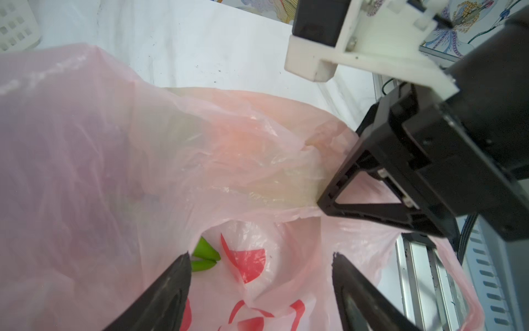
Guess how far the fruit at column 204, row 254 is from the lens.
Options: 28.3 cm | 16.6 cm
=> 16.6 cm
Left/right offset of the fruit at column 204, row 254 with respect to the end effector?
Options: left: 5.2 cm | right: 5.2 cm
=> left: 5.2 cm
